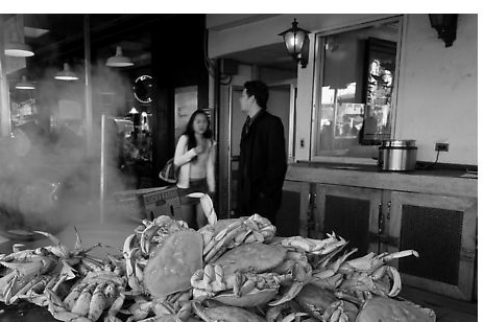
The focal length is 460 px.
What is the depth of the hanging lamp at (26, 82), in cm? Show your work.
Edges: (15, 86), (35, 86)
Physical size ≈ 30.0 cm
Apparent size = 35 − 15 = 20 px
Depth = focal length × physical size ÷ apparent size = 460 × 30.0 ÷ 20 = 690.0 cm
